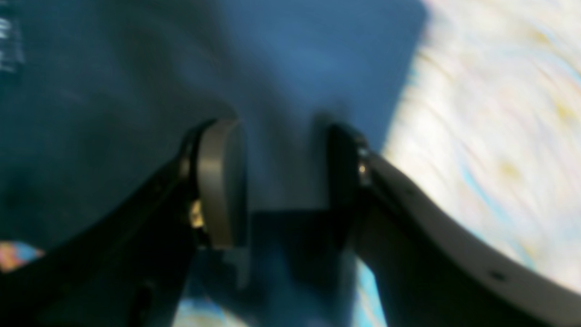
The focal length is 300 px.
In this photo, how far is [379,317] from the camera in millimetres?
168

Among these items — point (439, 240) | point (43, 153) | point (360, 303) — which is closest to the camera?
point (439, 240)

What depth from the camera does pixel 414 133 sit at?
0.575ft

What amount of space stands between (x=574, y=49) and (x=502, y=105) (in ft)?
0.17

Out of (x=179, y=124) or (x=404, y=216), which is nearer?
(x=404, y=216)

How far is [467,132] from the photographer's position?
0.17 meters

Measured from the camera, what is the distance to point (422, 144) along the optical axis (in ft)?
0.57

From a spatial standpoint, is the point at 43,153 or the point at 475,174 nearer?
the point at 43,153

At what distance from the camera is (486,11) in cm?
17.8

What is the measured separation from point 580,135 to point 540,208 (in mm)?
47

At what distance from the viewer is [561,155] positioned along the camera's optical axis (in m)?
0.17

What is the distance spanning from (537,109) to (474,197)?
0.203 feet

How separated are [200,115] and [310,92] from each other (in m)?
0.05

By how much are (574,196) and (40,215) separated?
0.901 feet

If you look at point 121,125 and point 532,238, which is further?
point 532,238

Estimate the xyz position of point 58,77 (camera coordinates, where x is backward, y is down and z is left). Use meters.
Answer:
(-0.136, -0.040, 0.109)

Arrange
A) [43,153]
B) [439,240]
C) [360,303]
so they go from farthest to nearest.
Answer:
[360,303]
[43,153]
[439,240]

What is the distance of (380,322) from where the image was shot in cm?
16.8

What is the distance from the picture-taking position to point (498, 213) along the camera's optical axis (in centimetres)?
17.1

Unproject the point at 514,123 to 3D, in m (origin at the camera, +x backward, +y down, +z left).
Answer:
(-0.174, -0.022, -0.127)

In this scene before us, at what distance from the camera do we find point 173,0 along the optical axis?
0.464 ft

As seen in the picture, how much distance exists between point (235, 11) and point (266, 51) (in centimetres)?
2.5

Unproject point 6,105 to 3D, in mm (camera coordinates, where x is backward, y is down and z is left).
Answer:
(-132, -27, 131)
